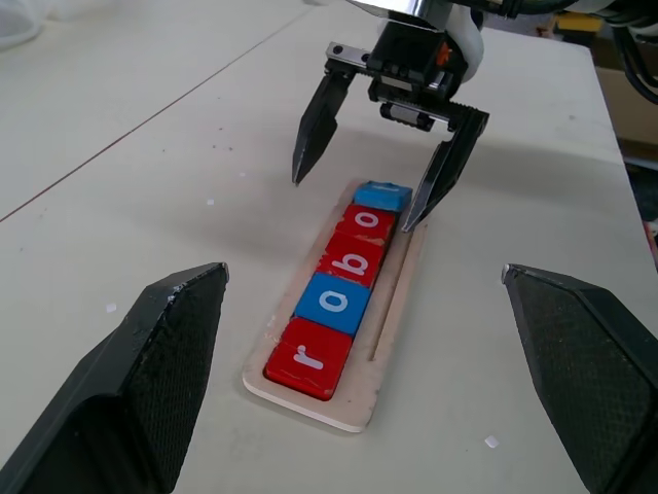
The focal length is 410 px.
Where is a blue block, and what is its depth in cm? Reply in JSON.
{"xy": [332, 303], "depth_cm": 20.7}
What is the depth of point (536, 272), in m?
0.090
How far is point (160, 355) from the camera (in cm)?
6.6
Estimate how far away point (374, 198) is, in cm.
26.0
